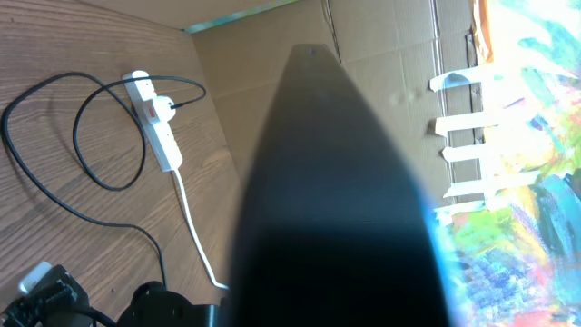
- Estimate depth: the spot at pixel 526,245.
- roughly 111.8 cm
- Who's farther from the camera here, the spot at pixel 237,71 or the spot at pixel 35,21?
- the spot at pixel 237,71
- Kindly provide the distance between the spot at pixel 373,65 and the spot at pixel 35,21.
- roughly 82.2 cm
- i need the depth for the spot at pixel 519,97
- roughly 94.6 cm
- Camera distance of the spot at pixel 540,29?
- roughly 88.6 cm
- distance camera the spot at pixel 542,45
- roughly 89.8 cm
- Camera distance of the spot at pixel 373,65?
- roughly 93.8 cm
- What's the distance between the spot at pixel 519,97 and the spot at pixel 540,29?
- roughly 20.2 cm
